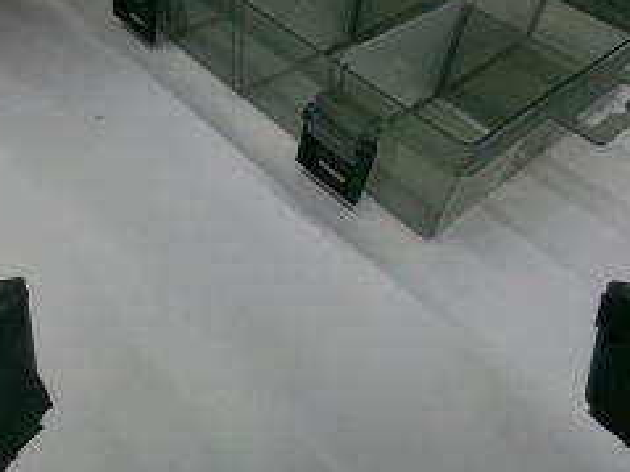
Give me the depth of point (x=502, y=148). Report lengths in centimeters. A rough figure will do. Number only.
17
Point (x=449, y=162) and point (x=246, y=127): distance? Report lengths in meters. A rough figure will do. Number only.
0.08
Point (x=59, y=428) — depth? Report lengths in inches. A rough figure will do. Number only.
5
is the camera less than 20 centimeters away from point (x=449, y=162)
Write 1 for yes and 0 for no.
1
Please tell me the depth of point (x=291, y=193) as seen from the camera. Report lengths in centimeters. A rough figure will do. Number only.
20
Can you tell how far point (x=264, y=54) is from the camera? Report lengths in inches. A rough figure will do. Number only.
8
